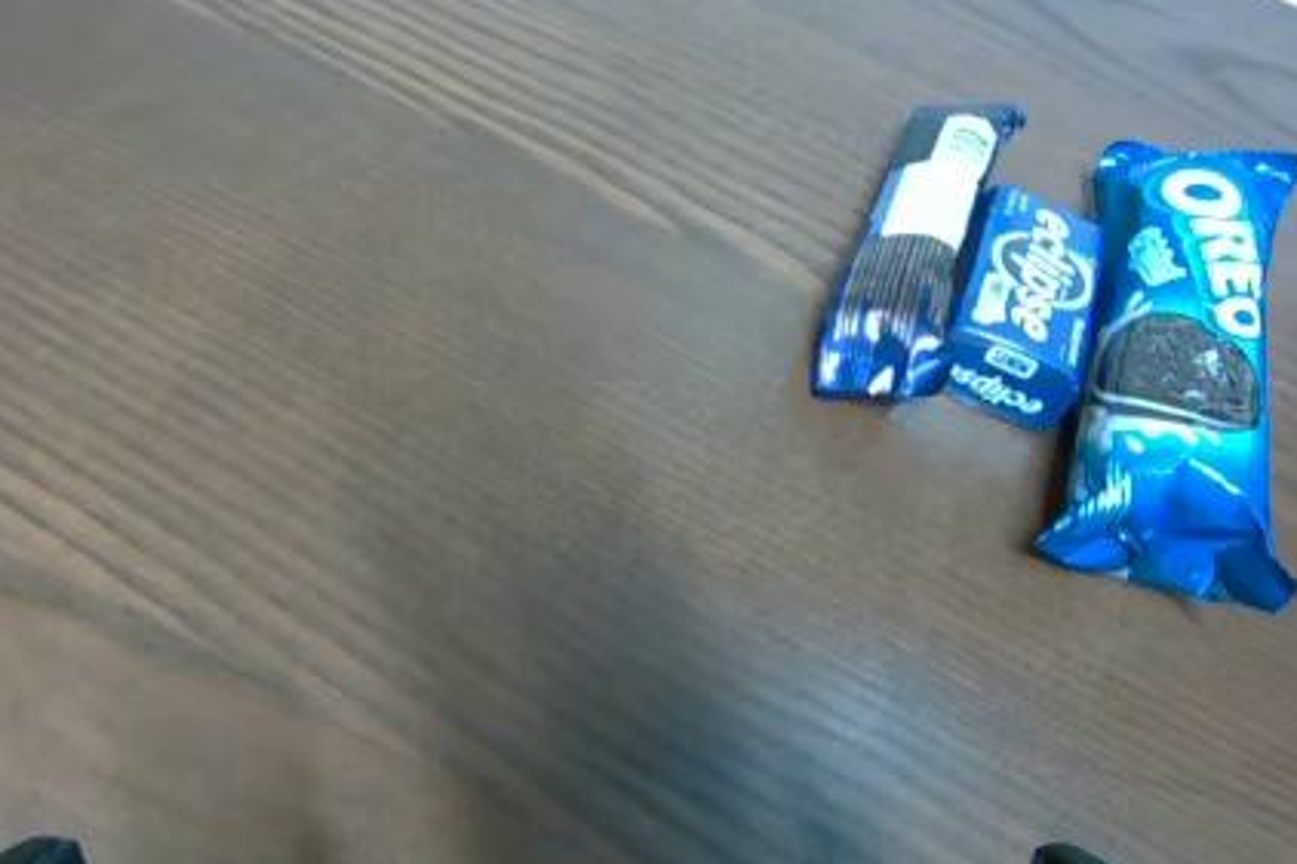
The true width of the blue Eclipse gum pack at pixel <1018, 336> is 4 cm.
